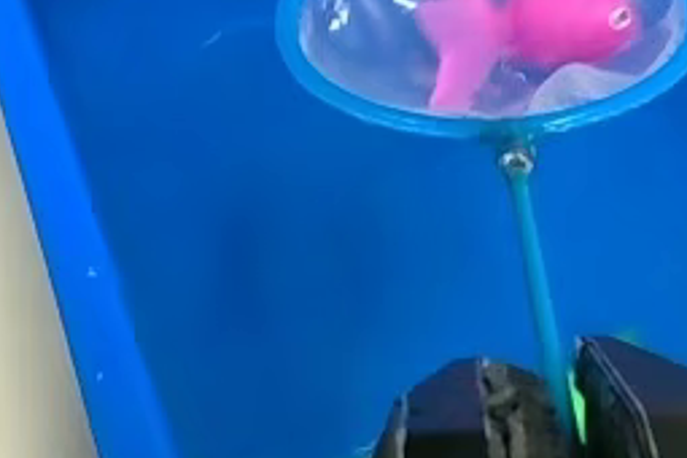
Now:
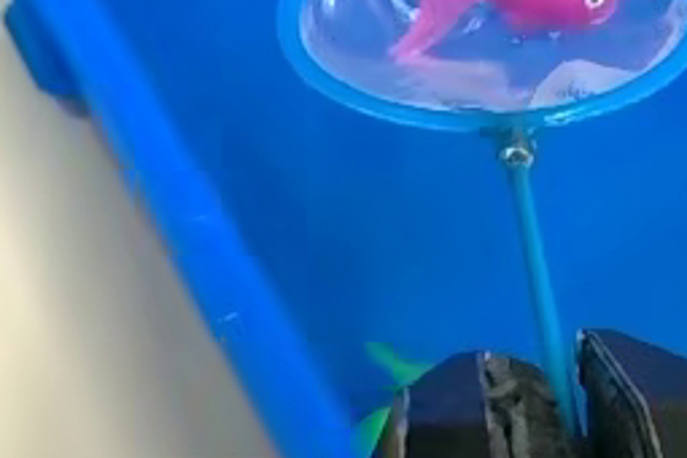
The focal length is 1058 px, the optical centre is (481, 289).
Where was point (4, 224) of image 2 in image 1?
out of view
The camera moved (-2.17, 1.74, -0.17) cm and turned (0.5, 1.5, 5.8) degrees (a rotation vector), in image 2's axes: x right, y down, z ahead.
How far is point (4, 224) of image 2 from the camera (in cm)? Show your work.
Match in image 1: out of view, so can't triangulate
Estimated depth ~ 25.9 cm
